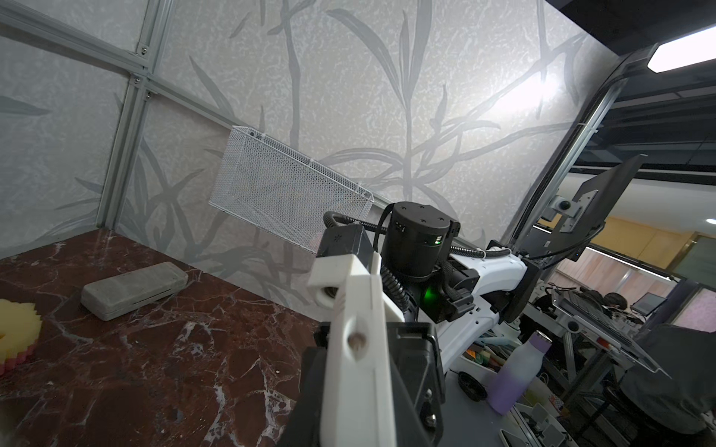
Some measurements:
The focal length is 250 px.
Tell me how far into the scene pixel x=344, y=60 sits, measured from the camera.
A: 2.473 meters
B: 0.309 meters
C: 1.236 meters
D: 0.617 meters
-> D
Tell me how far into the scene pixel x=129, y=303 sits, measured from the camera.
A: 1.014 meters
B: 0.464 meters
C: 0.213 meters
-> B
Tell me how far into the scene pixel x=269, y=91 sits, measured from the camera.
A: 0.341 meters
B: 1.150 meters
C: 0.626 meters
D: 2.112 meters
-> C
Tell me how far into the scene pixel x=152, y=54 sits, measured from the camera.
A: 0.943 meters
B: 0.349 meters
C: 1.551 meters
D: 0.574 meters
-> D
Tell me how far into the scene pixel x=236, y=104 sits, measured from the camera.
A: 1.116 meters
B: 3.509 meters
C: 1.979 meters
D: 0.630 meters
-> D
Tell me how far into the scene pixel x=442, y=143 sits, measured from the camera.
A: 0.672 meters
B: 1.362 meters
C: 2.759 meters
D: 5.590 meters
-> A
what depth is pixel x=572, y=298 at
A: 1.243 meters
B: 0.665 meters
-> B
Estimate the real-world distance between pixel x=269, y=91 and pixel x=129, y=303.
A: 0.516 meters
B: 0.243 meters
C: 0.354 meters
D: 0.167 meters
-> A
